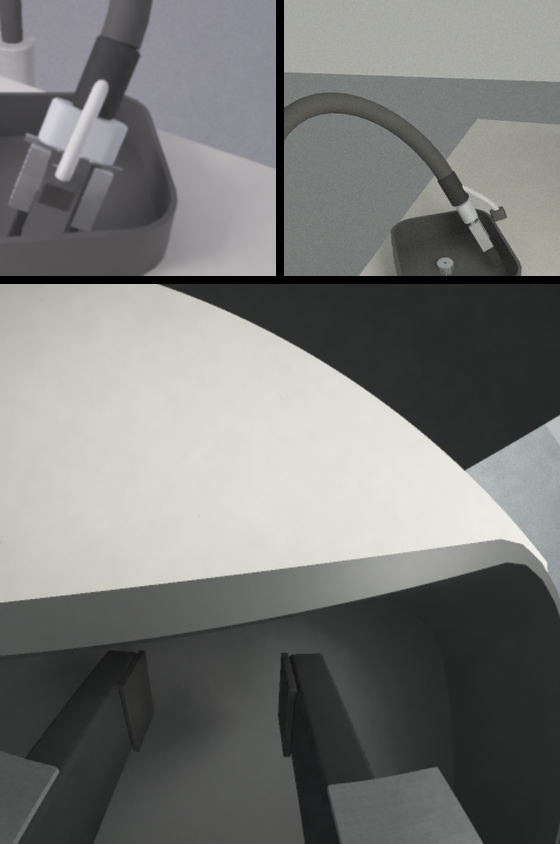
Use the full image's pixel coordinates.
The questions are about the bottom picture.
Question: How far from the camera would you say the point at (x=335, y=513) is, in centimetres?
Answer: around 15.9 centimetres

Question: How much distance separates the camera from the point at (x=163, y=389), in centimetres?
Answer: around 13.7 centimetres

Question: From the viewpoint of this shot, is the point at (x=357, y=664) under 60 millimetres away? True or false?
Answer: false

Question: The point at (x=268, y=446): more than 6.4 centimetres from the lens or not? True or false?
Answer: true

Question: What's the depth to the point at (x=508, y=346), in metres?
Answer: around 0.273 metres

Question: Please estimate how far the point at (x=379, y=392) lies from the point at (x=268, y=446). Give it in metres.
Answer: around 0.351 metres

